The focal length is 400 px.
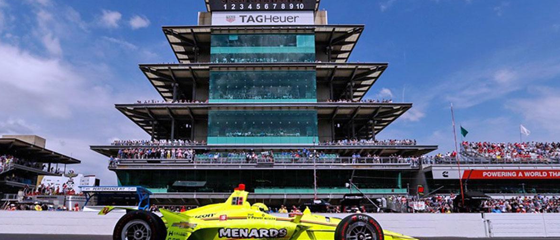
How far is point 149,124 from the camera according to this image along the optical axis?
54734 millimetres

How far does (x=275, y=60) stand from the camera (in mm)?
46477

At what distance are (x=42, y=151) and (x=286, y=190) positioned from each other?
1430 inches

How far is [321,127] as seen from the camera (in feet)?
161

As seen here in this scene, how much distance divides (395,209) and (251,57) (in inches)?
936

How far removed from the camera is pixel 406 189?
40867 millimetres

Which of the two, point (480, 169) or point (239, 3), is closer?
point (480, 169)

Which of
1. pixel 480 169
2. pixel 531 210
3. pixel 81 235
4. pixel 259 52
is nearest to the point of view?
pixel 81 235

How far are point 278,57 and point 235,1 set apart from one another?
30.4ft

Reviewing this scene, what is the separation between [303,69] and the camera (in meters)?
45.8

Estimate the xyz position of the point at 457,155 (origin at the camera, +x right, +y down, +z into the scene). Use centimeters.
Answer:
(1660, 329, 3869)

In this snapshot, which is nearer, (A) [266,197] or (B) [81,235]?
(B) [81,235]

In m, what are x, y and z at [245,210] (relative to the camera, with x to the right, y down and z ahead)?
(-0.78, 2.07, 9.15)

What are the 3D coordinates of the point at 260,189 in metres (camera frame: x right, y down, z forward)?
(-2.01, 6.95, 40.45)

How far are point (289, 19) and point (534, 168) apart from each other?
1179 inches

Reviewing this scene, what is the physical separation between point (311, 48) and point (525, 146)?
977 inches

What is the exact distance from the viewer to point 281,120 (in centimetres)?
4359

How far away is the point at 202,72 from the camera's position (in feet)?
154

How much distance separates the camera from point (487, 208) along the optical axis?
30.6m

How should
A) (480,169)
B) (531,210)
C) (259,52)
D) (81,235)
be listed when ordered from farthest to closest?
(259,52) > (480,169) > (531,210) > (81,235)

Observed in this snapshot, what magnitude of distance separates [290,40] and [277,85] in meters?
6.09

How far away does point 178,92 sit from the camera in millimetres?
52766
